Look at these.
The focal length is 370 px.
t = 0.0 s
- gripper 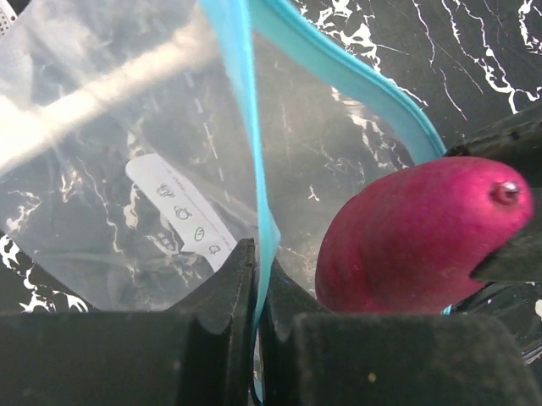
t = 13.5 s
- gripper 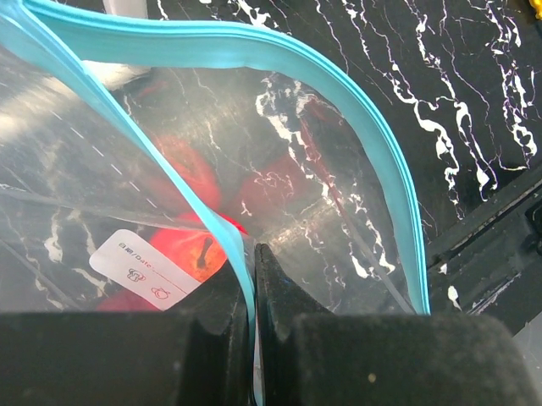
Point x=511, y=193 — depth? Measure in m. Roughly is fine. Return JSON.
{"value_m": 0.42}
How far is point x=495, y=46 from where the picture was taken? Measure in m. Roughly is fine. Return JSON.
{"value_m": 0.42}
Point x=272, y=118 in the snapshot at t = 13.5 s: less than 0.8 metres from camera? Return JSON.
{"value": true}
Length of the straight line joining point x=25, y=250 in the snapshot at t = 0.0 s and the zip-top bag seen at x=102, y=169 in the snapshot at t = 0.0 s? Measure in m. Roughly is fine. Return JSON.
{"value_m": 0.09}
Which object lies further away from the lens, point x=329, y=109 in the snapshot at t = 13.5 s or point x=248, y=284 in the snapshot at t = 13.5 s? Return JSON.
{"value": "point x=329, y=109 in the snapshot at t = 13.5 s"}
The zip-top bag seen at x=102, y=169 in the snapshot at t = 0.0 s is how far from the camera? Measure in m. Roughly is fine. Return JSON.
{"value_m": 0.31}
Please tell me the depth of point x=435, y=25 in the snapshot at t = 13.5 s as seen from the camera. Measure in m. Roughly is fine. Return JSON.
{"value_m": 0.39}
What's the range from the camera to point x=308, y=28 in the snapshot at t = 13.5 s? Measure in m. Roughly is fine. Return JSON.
{"value_m": 0.35}
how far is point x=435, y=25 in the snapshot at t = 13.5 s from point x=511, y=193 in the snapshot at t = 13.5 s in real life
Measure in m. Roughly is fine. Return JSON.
{"value_m": 0.20}
